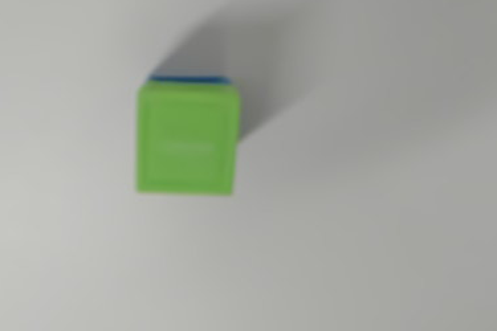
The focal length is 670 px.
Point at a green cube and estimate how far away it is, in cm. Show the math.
Pixel: (188, 119)
Edges: (138, 135), (238, 139)
Size in the image = √((238 − 138)² + (139 − 135)²) = 100 px
True size ≈ 5.3 cm
Distance from the camera = focal length × true size ÷ size in the image = 670 × 5.3 ÷ 100 = 35.5 cm
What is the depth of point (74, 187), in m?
0.47
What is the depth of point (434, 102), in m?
0.45
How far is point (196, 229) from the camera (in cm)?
47.8
